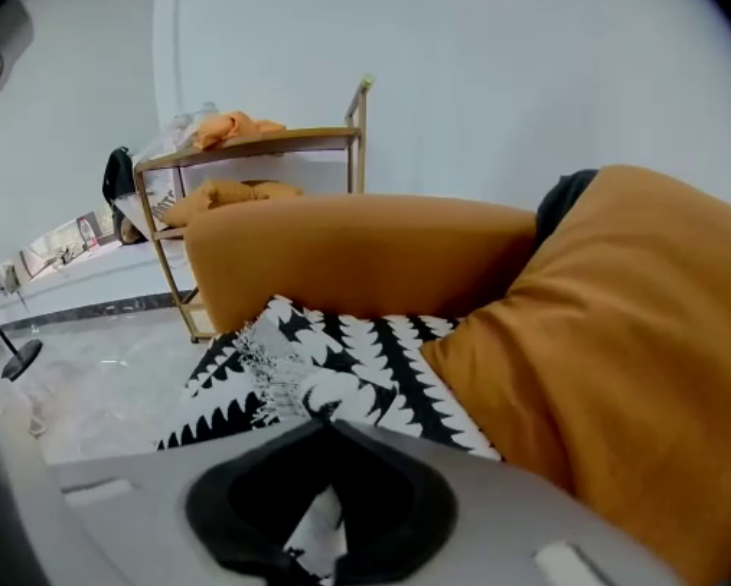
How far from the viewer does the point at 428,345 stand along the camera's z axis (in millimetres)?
262

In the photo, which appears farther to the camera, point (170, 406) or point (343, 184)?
point (343, 184)

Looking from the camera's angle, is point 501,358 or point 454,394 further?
point 454,394

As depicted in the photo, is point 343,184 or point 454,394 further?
point 343,184

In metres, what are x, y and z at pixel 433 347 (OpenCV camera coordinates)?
(0.082, 0.063, 0.256)

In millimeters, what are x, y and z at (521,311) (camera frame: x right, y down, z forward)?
(152, 15, 195)

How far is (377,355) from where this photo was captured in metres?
0.253

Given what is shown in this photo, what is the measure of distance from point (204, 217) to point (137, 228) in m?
0.902

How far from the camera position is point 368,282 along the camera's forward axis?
307 millimetres

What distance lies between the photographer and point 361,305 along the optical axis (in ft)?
1.069

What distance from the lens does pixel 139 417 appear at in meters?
0.419

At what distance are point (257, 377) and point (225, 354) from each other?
66 millimetres

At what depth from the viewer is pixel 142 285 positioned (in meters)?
0.806

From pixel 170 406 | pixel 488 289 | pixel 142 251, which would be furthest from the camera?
pixel 142 251

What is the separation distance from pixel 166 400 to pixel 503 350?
0.916m

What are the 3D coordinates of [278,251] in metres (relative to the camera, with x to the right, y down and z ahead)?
(-0.107, -0.053, 0.258)

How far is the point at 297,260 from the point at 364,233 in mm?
91

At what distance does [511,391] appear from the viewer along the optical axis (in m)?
0.159

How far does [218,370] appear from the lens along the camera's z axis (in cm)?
18.8

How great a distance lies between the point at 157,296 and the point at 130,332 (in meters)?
0.249

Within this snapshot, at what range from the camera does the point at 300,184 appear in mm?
814

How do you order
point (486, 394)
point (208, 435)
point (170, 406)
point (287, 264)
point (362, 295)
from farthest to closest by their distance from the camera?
point (170, 406)
point (362, 295)
point (287, 264)
point (486, 394)
point (208, 435)

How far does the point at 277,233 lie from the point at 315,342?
146 mm
